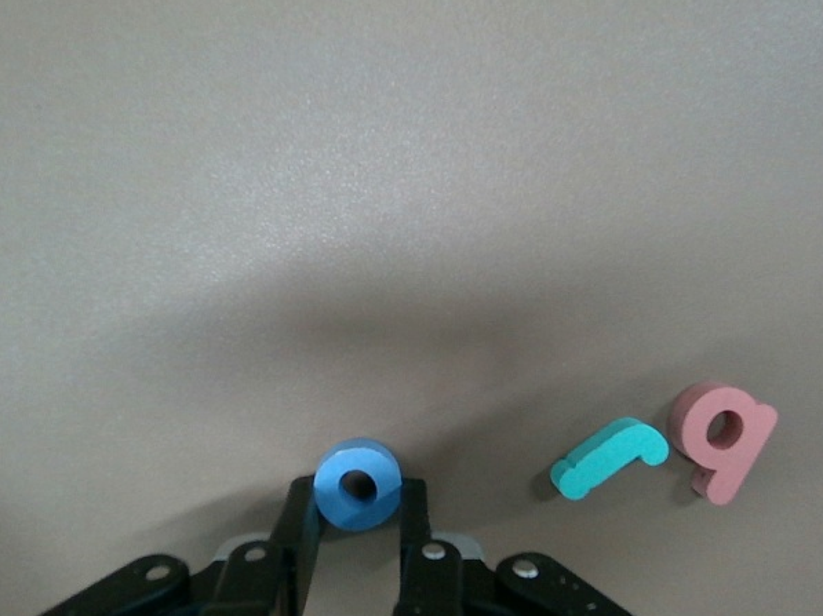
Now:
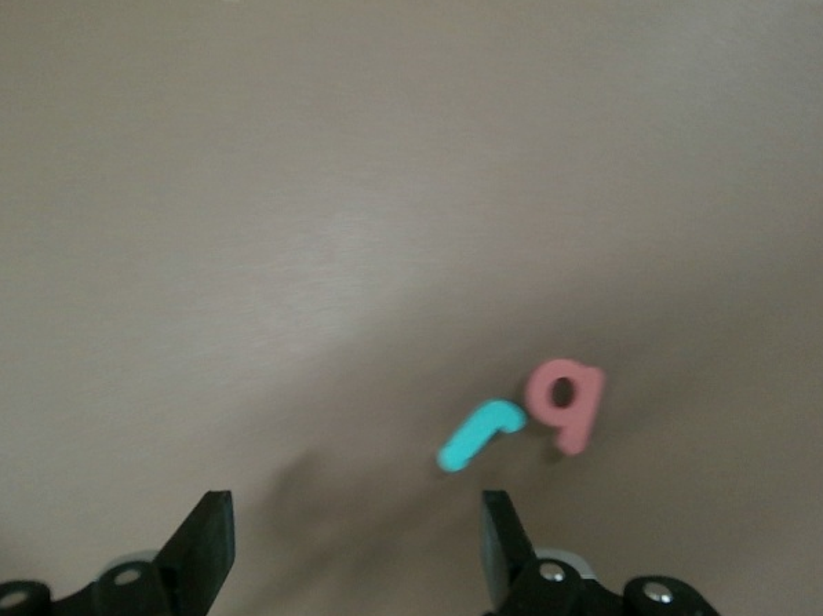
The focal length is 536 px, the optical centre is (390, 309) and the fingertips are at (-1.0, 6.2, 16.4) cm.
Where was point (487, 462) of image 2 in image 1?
[610, 494]
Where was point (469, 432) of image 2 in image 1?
[601, 454]
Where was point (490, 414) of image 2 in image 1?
[631, 438]
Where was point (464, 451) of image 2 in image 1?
[590, 476]
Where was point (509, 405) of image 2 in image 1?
[654, 432]
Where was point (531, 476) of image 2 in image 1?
[652, 517]
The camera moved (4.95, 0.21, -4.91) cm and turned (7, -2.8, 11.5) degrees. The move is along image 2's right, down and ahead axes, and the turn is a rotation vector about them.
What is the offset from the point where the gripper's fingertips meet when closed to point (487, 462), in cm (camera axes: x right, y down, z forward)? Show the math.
In image 1: (610, 494)
Lens distortion: small
Without the rotation = (610, 494) rotated by (-7, 2.8, -11.5) degrees = (694, 521)
Shift in x = 694 - 487 = 207 px
Pixels from centre = 694 - 390 = 304 px
Depth = (focal length × move right - pixels from centre × move ahead) / shift = (536 × 4.95 - 304 × (-4.91)) / 207 = (2653.2 - (-1492.64)) / 207 = 4145.84 / 207 = 20.0 cm
Right of the camera = (x - centre x) × depth / focal length = (487 - 390) × 20.0 / 536 = 3.6 cm
Down from the camera = (y - centre y) × depth / focal length = (462 - 309) × 20.0 / 536 = 5.7 cm
Offset = (right, down, depth) - fingertips = (3.6, 5.7, 20.0) - (-1.0, 6.2, 16.4) = (4.6, -0.5, 3.6) cm
Is that point where the fingertips would close? no
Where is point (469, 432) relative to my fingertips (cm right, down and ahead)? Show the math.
In image 1: (601, 454)
Lens distortion: small
Without the rotation = (601, 454) rotated by (-7, 2.8, -11.5) degrees = (674, 479)
Shift in x = 674 - 469 = 205 px
Pixels from centre = 674 - 390 = 284 px
Depth = (focal length × move right - pixels from centre × move ahead) / shift = (536 × 4.95 - 284 × (-4.91)) / 205 = (2653.2 - (-1394.44)) / 205 = 4047.64 / 205 = 19.7 cm
Right of the camera = (x - centre x) × depth / focal length = (469 - 390) × 19.7 / 536 = 2.9 cm
Down from the camera = (y - centre y) × depth / focal length = (432 - 309) × 19.7 / 536 = 4.5 cm
Offset = (right, down, depth) - fingertips = (2.9, 4.5, 19.7) - (-1.0, 6.2, 16.4) = (3.9, -1.7, 3.3) cm
Is that point where the fingertips would close? no
